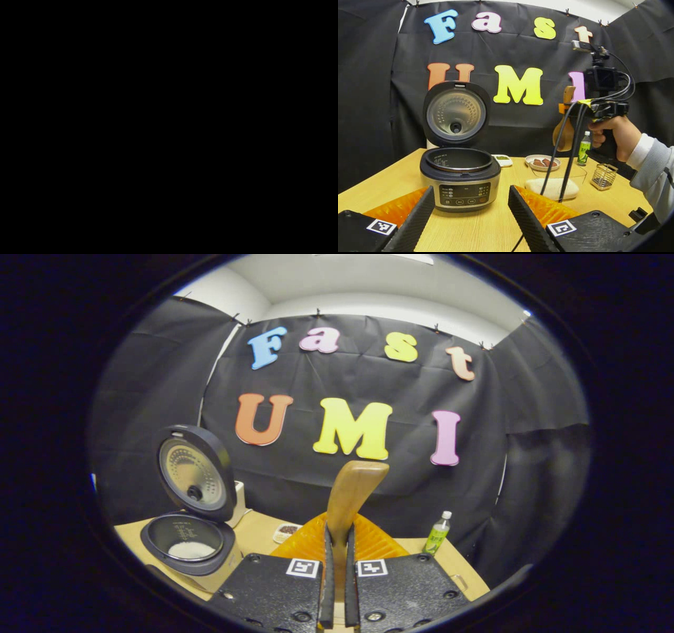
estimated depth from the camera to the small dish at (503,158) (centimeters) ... 84.4
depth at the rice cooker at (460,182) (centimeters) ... 32.6
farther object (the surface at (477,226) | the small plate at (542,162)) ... small plate at (542,162)
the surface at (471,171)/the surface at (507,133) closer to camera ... surface at (471,171)
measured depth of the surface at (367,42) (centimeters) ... 56.6
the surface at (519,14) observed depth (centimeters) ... 96.3
